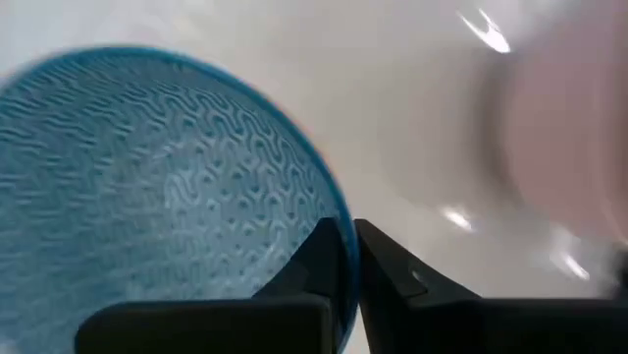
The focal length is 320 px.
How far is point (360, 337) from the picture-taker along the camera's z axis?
8.32 inches

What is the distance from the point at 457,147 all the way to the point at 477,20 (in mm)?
99

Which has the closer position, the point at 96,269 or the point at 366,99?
the point at 96,269

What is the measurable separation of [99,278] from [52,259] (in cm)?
1.6

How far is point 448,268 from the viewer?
25.0 centimetres

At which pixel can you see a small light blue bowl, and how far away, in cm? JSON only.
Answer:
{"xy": [147, 168], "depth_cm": 11.1}

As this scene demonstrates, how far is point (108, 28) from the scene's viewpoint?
133 millimetres

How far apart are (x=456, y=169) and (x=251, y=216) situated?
0.618ft

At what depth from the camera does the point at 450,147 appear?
0.241 meters

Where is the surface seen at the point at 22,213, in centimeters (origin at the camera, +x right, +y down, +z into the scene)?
(-9.5, 1.1, 10.2)

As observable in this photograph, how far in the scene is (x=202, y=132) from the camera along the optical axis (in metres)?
0.107

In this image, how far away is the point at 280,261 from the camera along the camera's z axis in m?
0.113

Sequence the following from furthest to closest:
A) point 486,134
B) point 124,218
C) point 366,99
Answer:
point 486,134, point 366,99, point 124,218

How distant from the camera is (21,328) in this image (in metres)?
0.102

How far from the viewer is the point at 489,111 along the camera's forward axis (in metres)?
0.259

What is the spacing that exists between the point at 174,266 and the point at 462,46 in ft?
0.797

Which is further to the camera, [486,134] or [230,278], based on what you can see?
[486,134]

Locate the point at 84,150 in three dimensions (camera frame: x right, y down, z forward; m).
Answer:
(-0.079, -0.010, 0.107)
